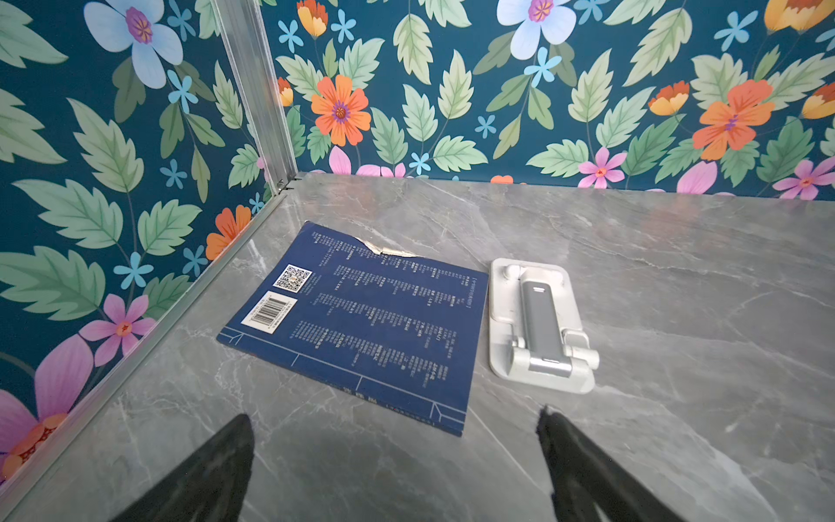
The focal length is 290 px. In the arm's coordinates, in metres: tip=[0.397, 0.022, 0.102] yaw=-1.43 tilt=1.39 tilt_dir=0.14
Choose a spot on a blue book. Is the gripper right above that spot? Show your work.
Blue book: pixel (369, 321)
Going straight down, the gripper lands at: (401, 521)
Gap right in the picture ≈ -0.024 m
Gap up in the picture ≈ 0.110 m
Picture right, in the arm's axes = (cos(yaw), sin(yaw)) = (cos(-1.43), sin(-1.43)) = (0.140, -0.990)
Picture up, in the arm's axes = (-sin(yaw), cos(yaw)) = (0.990, 0.140)
Move = gap right · picture right + gap up · picture up = -0.024 · (0.140, -0.990) + 0.110 · (0.990, 0.140) = (0.106, 0.039) m
New position = tip + move = (0.397, 0.022) + (0.106, 0.039) = (0.503, 0.061) m
Distance to move = √(0.106² + 0.039²) = 0.113 m
Lined up (within 0.02 m)? 0.113 ≥ 0.02, so no
